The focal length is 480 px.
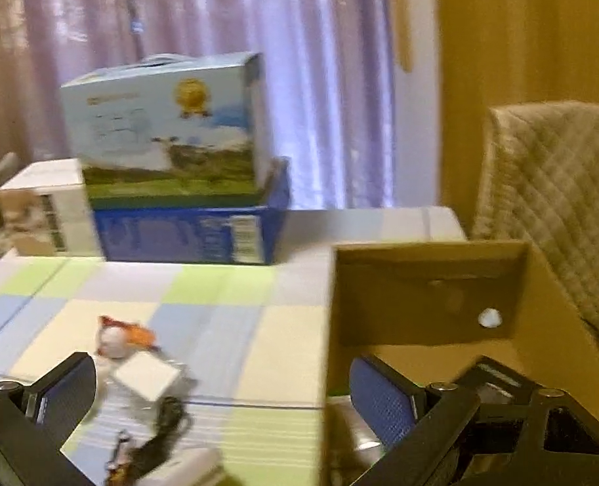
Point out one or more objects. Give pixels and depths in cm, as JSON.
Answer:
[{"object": "white flat packet", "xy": [149, 374], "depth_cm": 48.5}, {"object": "cardboard box", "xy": [439, 301], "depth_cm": 51.7}]

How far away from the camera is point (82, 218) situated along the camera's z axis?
739 mm

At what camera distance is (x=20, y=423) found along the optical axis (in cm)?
7.1

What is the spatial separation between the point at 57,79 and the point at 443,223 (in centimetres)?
155.1

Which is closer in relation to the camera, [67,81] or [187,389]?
[187,389]

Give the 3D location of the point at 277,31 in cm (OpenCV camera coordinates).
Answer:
(-5.7, -69.8, 152.0)

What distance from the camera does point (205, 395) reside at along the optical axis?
1.643 feet

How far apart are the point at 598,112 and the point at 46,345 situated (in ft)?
3.062

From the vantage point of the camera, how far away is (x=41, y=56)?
1.605m

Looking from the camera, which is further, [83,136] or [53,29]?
[53,29]

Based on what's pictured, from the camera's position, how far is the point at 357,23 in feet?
4.750

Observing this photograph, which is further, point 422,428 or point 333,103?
point 333,103

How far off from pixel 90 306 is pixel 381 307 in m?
0.405

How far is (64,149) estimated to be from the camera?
178.2cm

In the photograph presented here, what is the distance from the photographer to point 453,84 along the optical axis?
76.2cm

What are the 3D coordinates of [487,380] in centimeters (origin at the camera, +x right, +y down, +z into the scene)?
(17.9, 12.6, 42.6)

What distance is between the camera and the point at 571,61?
2.342 ft

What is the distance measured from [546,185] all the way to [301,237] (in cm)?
43.0
